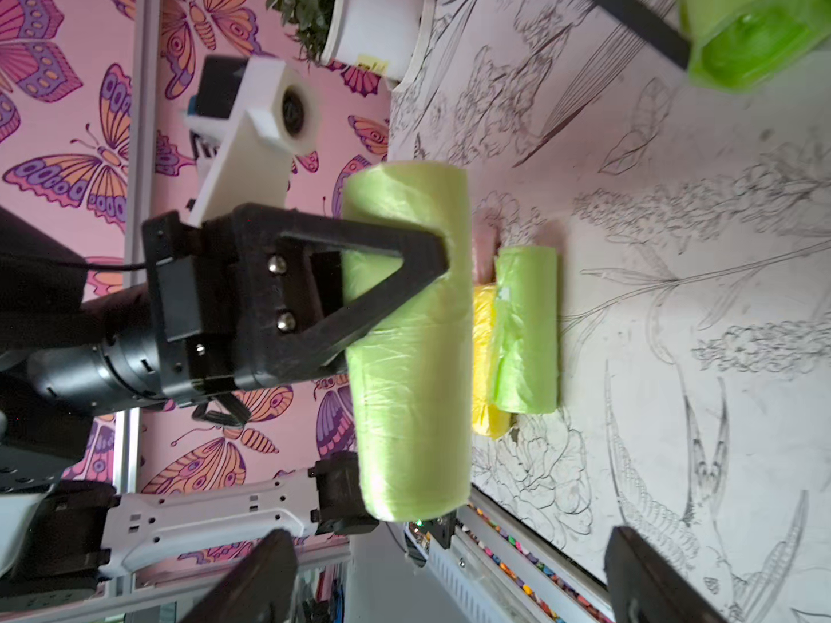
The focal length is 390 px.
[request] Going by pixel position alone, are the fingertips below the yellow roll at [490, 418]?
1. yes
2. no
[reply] 1
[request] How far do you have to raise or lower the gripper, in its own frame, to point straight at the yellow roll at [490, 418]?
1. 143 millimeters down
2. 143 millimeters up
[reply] 1
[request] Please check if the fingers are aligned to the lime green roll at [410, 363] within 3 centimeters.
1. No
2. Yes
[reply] 2
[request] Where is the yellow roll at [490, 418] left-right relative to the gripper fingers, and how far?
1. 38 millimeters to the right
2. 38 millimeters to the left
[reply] 1
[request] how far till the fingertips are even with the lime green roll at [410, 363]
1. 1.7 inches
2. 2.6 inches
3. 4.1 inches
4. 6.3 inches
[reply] 2
